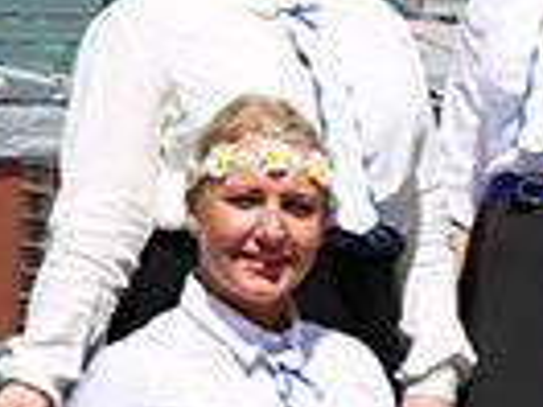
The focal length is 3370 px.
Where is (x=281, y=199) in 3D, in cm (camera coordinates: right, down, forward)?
(1, -1, 427)

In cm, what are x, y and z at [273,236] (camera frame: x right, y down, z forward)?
(0, 4, 425)

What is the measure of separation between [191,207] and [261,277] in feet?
0.55

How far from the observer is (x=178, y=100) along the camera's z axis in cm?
473

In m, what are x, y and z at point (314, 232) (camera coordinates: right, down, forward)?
(0.05, 0.04, 4.29)

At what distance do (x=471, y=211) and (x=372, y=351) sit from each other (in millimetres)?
318

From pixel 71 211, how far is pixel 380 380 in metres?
0.52

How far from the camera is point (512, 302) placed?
4.58 m

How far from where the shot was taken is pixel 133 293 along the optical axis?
4667 millimetres

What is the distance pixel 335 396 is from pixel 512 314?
1.23 feet

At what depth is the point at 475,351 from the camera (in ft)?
15.1

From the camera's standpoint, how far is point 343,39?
4.80 meters

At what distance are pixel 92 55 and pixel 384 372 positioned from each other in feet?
2.00

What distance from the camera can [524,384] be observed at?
4517mm

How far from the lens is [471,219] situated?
482 cm

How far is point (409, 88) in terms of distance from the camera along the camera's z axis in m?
4.81

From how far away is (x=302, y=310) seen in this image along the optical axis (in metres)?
4.57

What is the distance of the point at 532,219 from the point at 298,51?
422 mm
